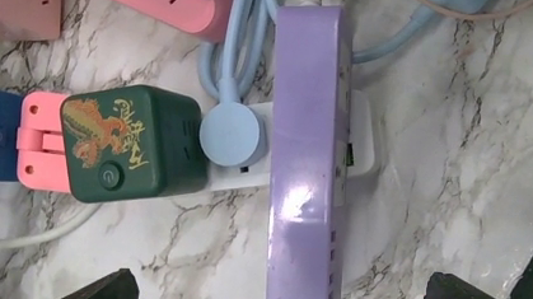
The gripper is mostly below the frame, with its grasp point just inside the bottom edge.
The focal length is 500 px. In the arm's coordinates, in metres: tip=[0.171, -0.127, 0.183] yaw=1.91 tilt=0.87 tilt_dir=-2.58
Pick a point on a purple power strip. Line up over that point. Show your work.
Purple power strip: at (313, 38)
Spot straight below the gripper: (363, 244)
Offset right in the picture ≈ -0.012 m
Offset up in the picture ≈ 0.103 m
Picture right, in the arm's axes = (cos(yaw), sin(yaw)) = (cos(1.91), sin(1.91)) = (-0.333, 0.943)
Picture up, in the arm's axes = (-sin(yaw), cos(yaw)) = (-0.943, -0.333)
Move = offset right · picture right + offset up · picture up = -0.012 · (-0.333, 0.943) + 0.103 · (-0.943, -0.333) = (-0.093, -0.046) m
New position = tip + move = (0.171, -0.127) + (-0.093, -0.046) = (0.078, -0.173) m
Distance to move = √((-0.093)² + (-0.046)²) = 0.104 m
Lined up to begin with (within 0.02 m)? 0.104 ≥ 0.02, so no
